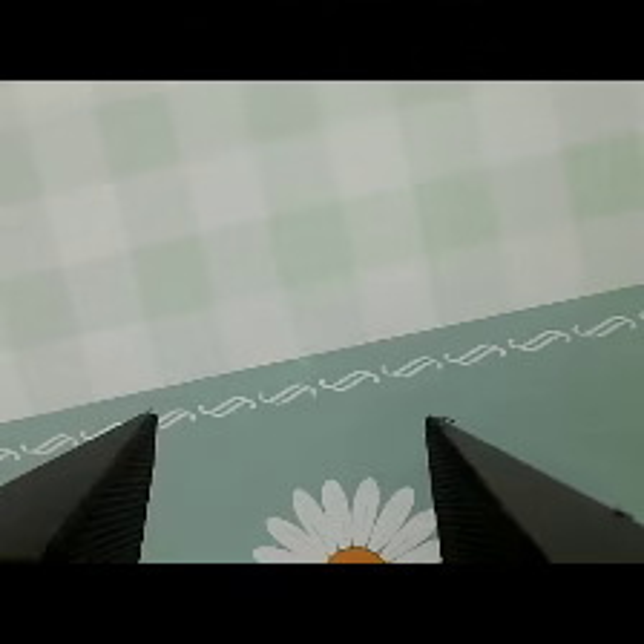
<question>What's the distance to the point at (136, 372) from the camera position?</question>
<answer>Close to 39.5 centimeters.</answer>
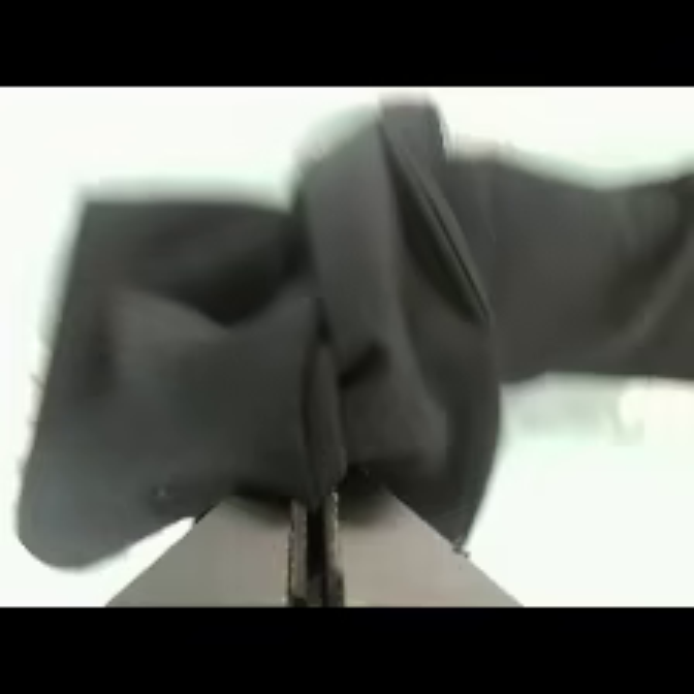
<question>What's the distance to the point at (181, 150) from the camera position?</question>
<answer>Close to 34.1 centimeters.</answer>
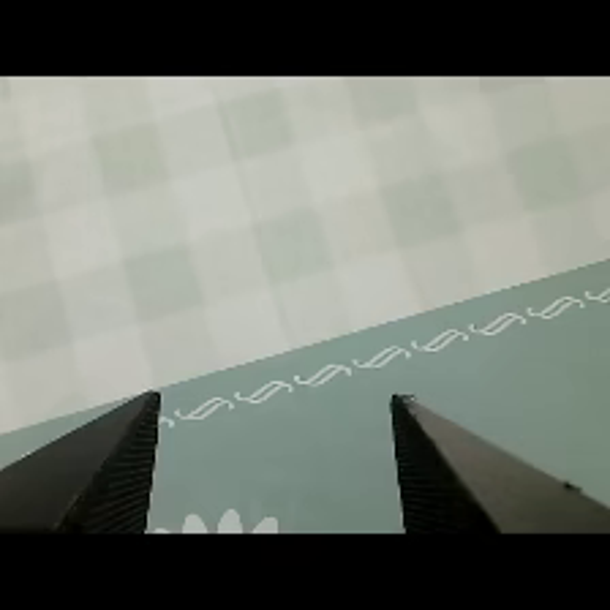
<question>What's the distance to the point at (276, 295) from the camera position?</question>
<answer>Close to 38.4 centimeters.</answer>
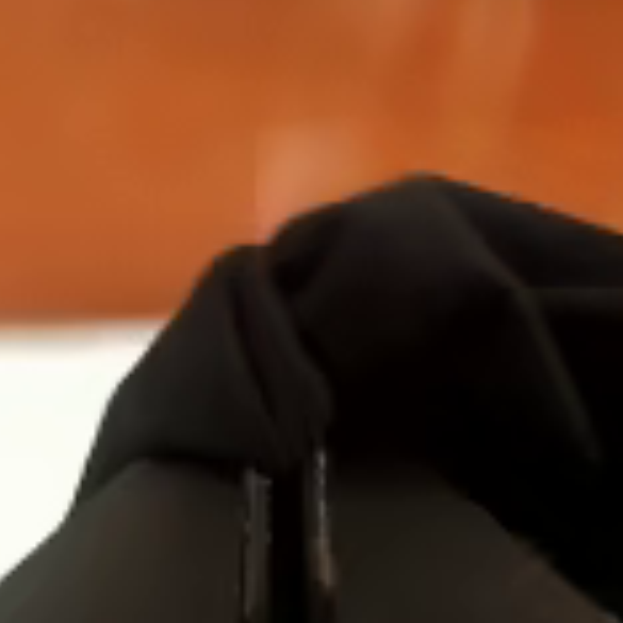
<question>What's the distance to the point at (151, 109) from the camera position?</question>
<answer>Close to 94.2 centimeters.</answer>
